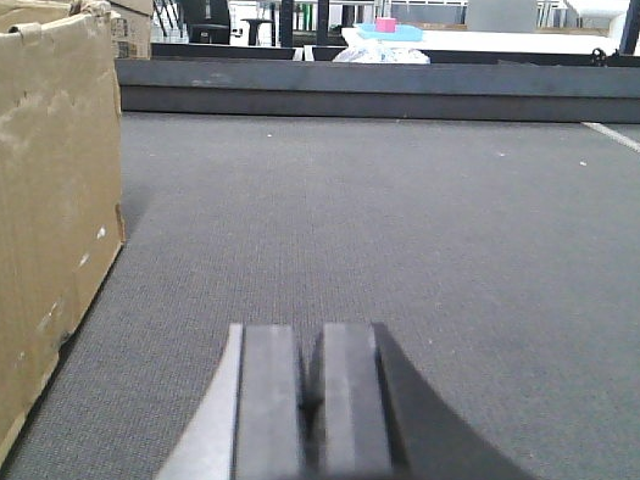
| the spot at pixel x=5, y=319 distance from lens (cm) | 28.1 |
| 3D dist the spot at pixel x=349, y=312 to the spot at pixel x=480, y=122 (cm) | 59.7 |
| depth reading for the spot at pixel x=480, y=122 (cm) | 92.6 |
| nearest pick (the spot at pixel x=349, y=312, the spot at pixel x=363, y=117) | spot at pixel x=349, y=312 |
